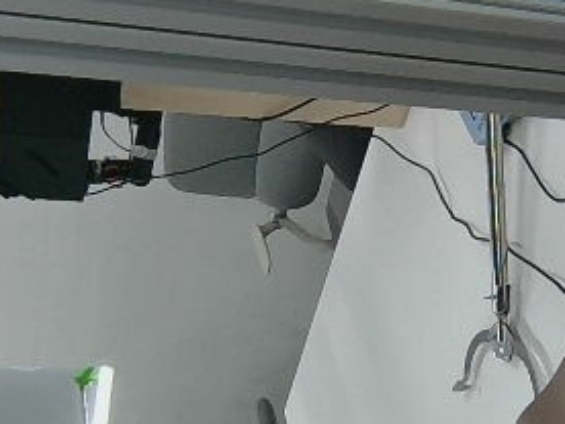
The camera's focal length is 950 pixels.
Operator: Tell me the distance between the camera and pixel 463,212. Measure in mm.
Robot: 1147
Operator: Check which of pixel 48,156 and pixel 5,11 is farther from the camera.
Robot: pixel 48,156
Operator: depth from camera for pixel 66,48
Measure in mm.
Robot: 463
Operator: Assess if pixel 510,89 is at a larger distance from the camera than pixel 467,375.
Robot: no
